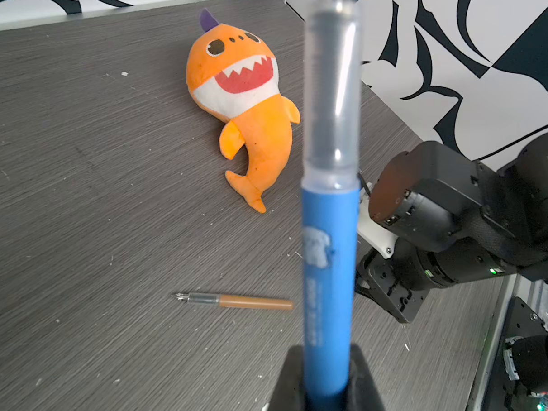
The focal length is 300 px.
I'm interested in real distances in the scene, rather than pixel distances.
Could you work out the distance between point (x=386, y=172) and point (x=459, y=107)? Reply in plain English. The distance is about 47.1 cm.
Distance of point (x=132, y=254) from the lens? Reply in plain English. Maybe 33.9 cm.
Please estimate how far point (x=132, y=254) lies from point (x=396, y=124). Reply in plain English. It's about 49.6 cm.
